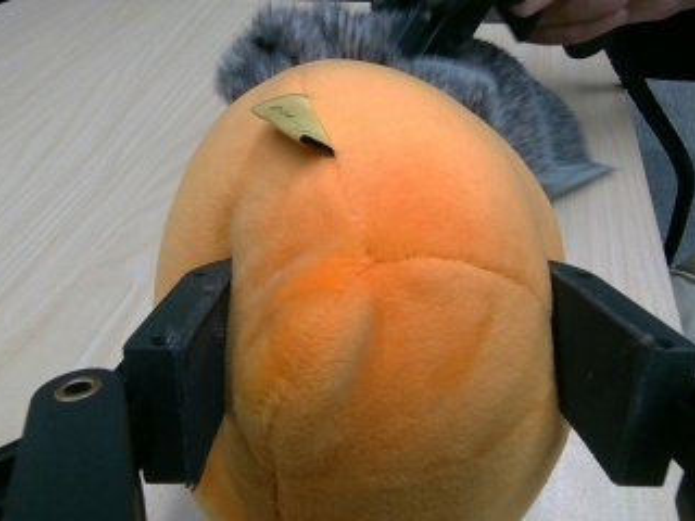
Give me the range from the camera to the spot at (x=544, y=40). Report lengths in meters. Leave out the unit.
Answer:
0.220
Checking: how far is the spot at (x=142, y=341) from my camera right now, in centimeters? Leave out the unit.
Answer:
6.4
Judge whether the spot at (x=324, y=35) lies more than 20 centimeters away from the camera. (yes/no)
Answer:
No
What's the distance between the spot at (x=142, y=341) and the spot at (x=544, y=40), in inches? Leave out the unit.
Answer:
9.0
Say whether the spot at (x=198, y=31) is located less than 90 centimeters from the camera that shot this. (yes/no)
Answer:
Yes
